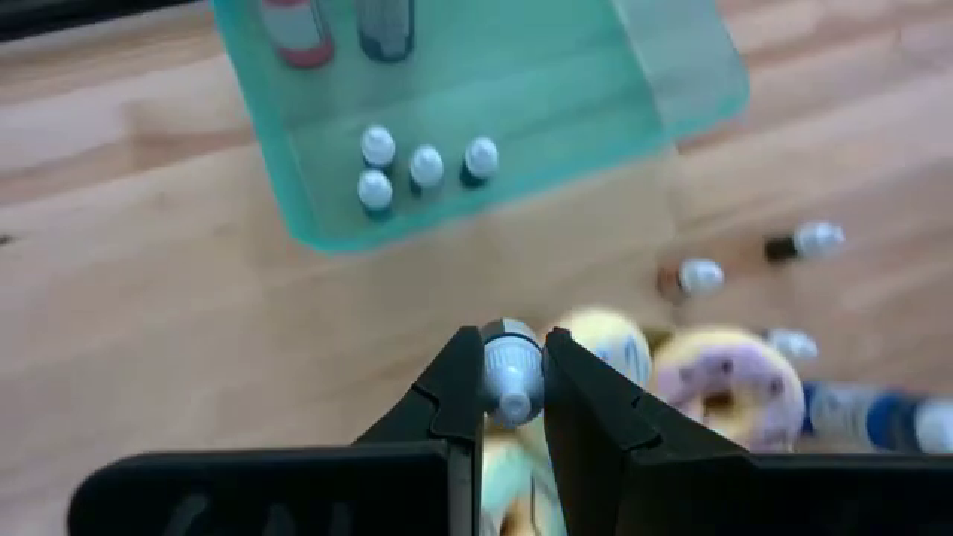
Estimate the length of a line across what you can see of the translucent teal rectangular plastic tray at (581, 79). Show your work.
True size ~ 29.5 cm
Opposite edges: (255, 125), (711, 125)
Size in pixels = 711 - 255 = 456 px
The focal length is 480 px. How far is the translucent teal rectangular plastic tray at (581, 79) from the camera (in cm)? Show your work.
Depth = focal length * true size / size in pixels = 480 * 29.5 / 456 = 31.1 cm
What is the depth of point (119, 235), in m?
0.26
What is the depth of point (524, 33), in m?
0.32
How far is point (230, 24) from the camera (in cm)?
28.7
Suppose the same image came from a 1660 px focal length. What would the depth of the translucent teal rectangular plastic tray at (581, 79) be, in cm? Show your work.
Depth = focal length * true size / size in pixels = 1660 * 29.5 / 456 = 107.4 cm
